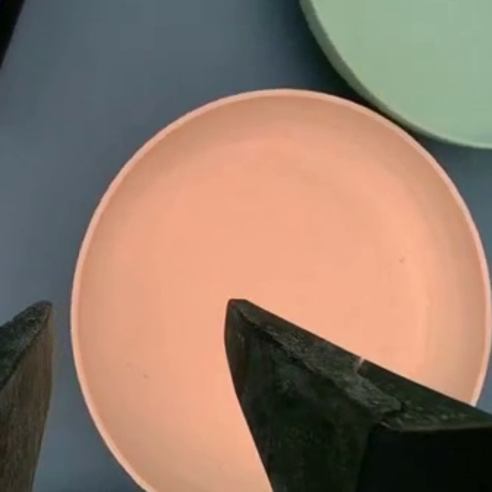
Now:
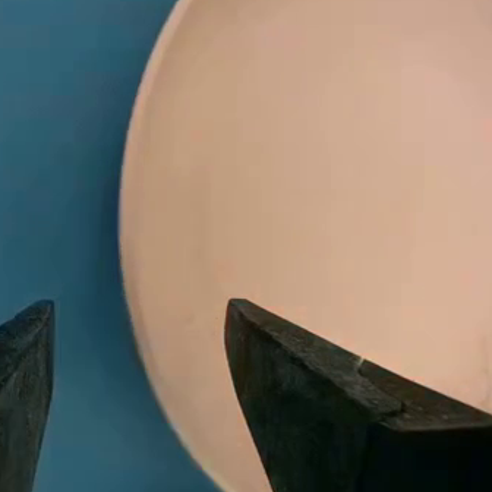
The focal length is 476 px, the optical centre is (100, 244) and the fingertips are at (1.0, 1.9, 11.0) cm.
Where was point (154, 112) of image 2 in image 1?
[104, 240]
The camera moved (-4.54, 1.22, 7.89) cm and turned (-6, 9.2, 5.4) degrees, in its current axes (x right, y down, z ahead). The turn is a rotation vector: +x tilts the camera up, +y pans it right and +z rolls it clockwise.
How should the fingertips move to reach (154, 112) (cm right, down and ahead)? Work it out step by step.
In image 1: (104, 240)
Lens distortion: small
Without the rotation = (104, 240) rotated by (6, -9.2, -5.4) degrees = (24, 193)
Parallax in x = 24 - 154 = -130 px
Pixels from centre = 24 - 100 = -76 px
Depth = (focal length · move right - pixels from centre · move ahead) / parallax = (476 · (-4.54) - (-76) · 7.89) / (-130) = (-2161.04 - (-599.64)) / (-130) = -1561.4 / (-130) = 12.0 cm
Right of the camera = (x - centre x) · depth / focal length = (154 - 100) · 12.0 / 476 = 1.4 cm
Down from the camera = (y - centre y) · depth / focal length = (112 - 244) · 12.0 / 476 = -3.3 cm
Offset = (right, down, depth) - fingertips = (1.4, -3.3, 12.0) - (1.0, 1.9, 11.0) = (0.4, -5.2, 1.0) cm
If I closed now, would that point be between the fingertips? no
